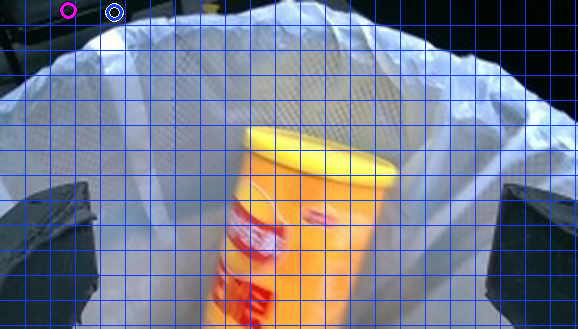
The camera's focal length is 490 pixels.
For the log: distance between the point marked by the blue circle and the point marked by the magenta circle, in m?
approximately 0.104 m
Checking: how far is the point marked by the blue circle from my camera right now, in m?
approximately 1.092 m
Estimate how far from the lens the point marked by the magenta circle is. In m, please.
approximately 1.020 m
